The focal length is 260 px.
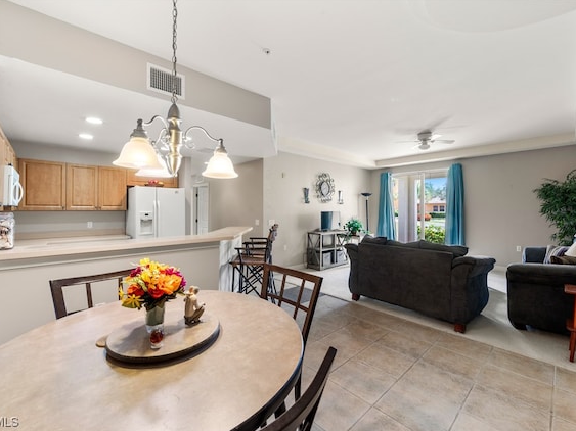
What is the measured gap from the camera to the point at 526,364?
2.29 m

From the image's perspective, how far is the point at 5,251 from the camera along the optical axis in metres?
1.59

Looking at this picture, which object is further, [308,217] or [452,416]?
[308,217]

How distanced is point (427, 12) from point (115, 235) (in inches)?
199

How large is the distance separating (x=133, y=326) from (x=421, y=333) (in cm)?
279

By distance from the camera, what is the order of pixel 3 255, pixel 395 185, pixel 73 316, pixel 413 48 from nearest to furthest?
pixel 73 316 → pixel 3 255 → pixel 413 48 → pixel 395 185

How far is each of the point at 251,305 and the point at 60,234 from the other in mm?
4188

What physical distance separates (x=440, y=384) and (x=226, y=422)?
201cm

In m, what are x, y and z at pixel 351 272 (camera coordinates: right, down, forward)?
(0.91, 0.82, 3.82)

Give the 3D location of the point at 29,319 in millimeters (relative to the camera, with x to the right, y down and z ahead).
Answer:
(-1808, 724, 1719)

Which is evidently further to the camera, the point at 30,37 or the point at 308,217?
the point at 308,217

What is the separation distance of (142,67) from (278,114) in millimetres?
2002

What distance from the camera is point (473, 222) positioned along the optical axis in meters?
6.23

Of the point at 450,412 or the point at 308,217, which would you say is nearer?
the point at 450,412

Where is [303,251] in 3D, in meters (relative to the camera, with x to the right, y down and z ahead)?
(0.33, 0.82, 5.91)

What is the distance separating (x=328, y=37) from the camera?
2.09 m

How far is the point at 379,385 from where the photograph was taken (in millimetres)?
1984

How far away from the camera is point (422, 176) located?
724 centimetres

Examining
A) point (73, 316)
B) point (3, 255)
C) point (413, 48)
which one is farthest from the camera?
point (413, 48)

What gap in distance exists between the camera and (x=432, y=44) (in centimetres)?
223

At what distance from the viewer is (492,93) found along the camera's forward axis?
10.5ft

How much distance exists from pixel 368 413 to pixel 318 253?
404 centimetres

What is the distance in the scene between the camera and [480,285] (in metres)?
3.09
